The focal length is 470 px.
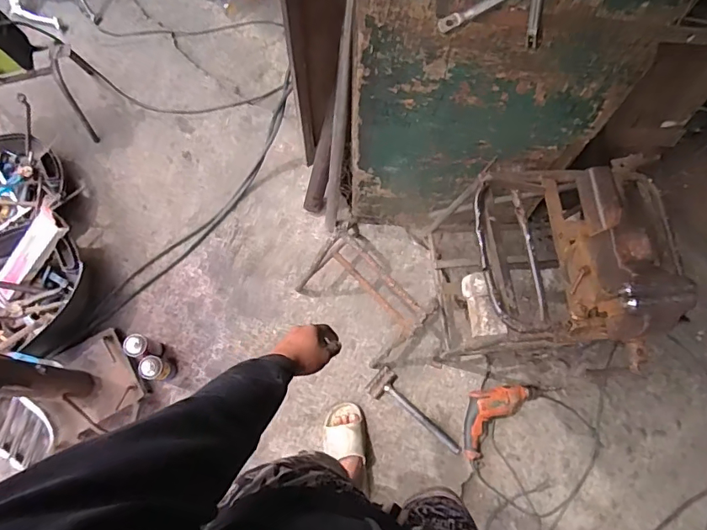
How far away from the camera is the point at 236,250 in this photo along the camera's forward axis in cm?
160.4

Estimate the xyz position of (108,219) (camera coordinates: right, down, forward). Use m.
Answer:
(-0.840, -0.157, 1.622)

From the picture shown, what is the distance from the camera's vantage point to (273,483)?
58.4cm

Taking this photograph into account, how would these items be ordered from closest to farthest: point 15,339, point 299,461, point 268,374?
point 268,374 < point 299,461 < point 15,339

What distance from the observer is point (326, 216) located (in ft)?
5.112

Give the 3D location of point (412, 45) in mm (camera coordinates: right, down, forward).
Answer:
(122, -451, 974)

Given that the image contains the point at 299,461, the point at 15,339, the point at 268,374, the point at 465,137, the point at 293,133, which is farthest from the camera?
the point at 293,133

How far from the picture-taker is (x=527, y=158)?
1304 mm

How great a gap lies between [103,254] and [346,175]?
2.688ft

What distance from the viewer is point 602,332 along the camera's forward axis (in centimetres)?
104.3

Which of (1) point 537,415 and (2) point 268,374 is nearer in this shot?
(2) point 268,374

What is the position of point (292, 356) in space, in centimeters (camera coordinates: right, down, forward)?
(-8.6, 12.9, 67.0)

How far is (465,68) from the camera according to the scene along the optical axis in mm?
1025

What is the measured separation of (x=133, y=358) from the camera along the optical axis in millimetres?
1387

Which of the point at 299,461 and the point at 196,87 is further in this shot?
the point at 196,87

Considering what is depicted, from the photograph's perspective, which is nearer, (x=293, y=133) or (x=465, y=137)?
(x=465, y=137)

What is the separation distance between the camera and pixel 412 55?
3.261ft

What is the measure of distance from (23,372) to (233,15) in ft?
4.899

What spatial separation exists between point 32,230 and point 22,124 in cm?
44.7

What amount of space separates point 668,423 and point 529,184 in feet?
3.167

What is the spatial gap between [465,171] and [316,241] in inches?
21.49

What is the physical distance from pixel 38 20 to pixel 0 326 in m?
1.139

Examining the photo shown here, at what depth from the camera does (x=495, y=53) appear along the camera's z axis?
98.8 centimetres
